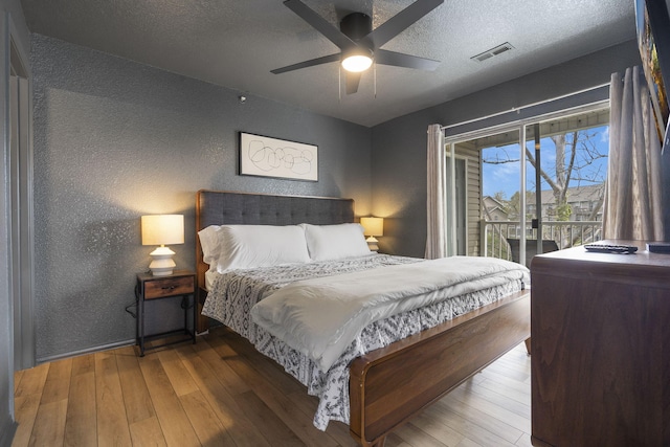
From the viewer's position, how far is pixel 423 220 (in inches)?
162

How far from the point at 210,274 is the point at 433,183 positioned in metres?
2.79

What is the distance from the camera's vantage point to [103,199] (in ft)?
8.74

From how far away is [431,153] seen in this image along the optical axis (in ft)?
12.6

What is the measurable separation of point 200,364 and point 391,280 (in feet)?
5.67

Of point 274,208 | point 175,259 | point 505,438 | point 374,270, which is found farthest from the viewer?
point 274,208

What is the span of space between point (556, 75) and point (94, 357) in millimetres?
4925

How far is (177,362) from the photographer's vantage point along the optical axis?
2449 mm

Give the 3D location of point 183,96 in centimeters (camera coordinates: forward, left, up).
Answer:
(309, 155, 130)

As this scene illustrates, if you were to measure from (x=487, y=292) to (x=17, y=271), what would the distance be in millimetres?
3394

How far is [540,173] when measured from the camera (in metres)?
3.27

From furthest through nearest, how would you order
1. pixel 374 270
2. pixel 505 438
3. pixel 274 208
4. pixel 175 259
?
pixel 274 208 > pixel 175 259 > pixel 374 270 > pixel 505 438

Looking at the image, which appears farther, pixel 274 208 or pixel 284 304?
pixel 274 208

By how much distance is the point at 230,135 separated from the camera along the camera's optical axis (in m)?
3.41

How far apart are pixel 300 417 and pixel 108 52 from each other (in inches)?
132

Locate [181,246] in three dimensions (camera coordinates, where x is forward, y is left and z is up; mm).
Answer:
(3080, 1567, -235)

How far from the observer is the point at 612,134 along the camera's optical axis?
8.24ft

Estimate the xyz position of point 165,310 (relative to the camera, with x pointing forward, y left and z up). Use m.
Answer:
(3.00, 1.69, -0.87)

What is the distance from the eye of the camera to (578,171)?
3.28m

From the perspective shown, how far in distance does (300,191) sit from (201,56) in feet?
5.98

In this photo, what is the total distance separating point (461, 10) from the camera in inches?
85.6

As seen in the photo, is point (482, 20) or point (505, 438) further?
point (482, 20)

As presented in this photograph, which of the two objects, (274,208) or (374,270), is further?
(274,208)
